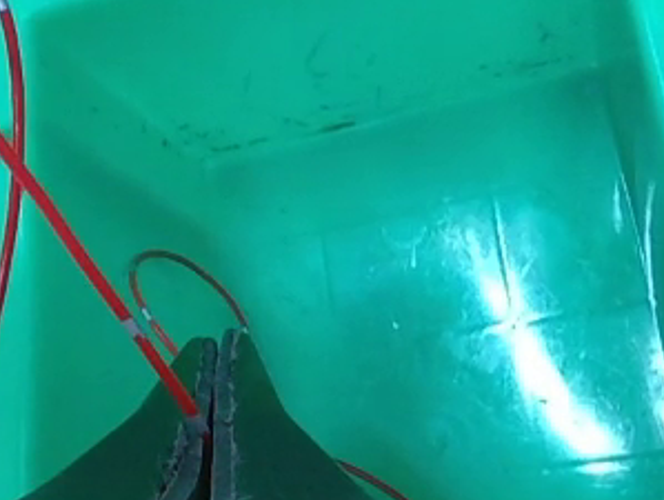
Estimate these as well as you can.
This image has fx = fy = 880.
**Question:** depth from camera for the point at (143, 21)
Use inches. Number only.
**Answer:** 6.6

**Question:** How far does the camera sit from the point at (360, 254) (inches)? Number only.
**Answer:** 8.0

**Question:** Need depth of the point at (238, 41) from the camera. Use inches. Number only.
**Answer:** 7.1

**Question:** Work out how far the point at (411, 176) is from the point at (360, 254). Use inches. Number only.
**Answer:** 0.8

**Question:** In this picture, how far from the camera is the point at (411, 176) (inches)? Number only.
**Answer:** 8.0

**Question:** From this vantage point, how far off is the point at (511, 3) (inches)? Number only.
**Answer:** 7.0

